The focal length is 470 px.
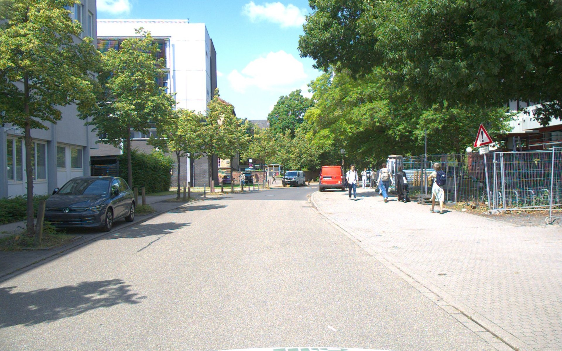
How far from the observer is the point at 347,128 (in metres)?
44.0

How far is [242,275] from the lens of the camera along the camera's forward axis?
710 centimetres

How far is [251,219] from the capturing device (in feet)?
51.7

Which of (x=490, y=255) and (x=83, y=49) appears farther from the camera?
(x=83, y=49)

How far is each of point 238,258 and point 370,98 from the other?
37179mm

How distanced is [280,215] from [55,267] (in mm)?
9627

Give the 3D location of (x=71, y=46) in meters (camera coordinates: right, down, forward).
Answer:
(-5.03, -2.83, 11.11)

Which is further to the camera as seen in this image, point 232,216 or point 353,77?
point 353,77

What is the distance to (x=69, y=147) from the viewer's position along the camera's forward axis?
84.0ft

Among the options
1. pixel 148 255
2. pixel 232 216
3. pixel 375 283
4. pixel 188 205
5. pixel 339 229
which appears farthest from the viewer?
pixel 188 205

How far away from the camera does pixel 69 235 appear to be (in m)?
11.7

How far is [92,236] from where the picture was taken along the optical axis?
11969 mm

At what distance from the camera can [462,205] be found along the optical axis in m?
17.9

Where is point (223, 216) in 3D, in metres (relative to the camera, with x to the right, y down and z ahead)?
(-2.21, 1.47, 16.85)

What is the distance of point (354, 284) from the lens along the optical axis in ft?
21.3

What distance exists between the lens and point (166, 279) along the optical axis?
684 cm

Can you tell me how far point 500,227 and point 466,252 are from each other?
166 inches

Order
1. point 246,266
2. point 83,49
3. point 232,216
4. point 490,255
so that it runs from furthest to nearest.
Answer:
point 232,216 > point 83,49 > point 490,255 > point 246,266

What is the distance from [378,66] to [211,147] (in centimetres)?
1547

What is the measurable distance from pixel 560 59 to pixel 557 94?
2.21m

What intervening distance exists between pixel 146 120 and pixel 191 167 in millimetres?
33911

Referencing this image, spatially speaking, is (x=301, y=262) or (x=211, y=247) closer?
(x=301, y=262)

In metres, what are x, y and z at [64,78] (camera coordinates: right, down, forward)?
(-4.91, -1.99, 10.48)
